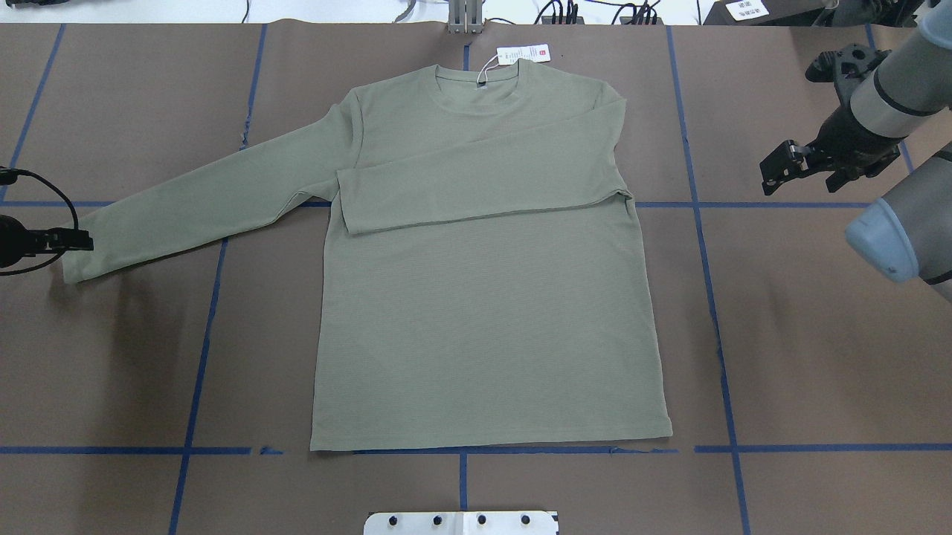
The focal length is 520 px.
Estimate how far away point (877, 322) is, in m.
0.832
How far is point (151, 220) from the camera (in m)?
0.882
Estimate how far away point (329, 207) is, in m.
0.890
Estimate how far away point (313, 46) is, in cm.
102.1
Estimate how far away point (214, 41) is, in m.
1.025
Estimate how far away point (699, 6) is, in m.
1.202
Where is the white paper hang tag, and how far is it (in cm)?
(537, 52), 101.8 cm
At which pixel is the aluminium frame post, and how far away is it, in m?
(463, 16), 0.989 m
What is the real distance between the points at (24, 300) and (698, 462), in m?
1.066
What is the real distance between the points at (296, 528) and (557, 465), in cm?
37.5
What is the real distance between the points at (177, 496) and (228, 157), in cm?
55.2
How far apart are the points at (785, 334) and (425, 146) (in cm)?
67.5
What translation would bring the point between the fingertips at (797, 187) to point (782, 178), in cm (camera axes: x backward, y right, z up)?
5.0, -5.0, 0.4
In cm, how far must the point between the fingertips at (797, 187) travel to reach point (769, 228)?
17.0
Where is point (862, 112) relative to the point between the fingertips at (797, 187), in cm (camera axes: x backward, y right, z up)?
17.4, -3.7, 5.4
